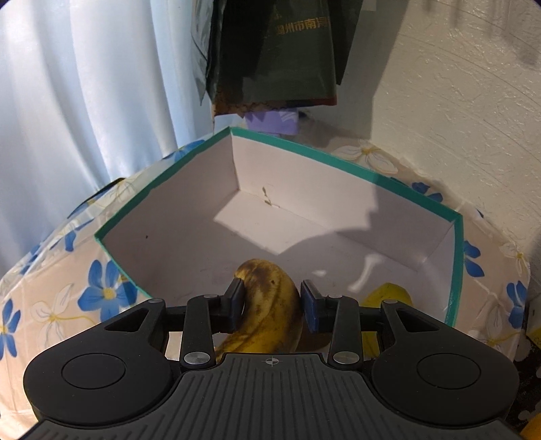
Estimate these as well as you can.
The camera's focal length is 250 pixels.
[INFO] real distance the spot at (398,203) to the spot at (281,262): 15cm
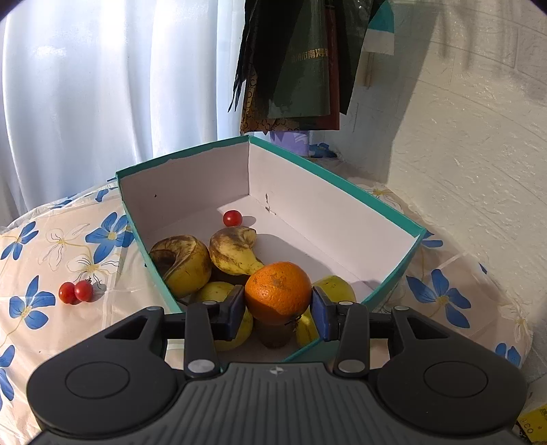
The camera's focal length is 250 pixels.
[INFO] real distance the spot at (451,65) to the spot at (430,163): 18cm
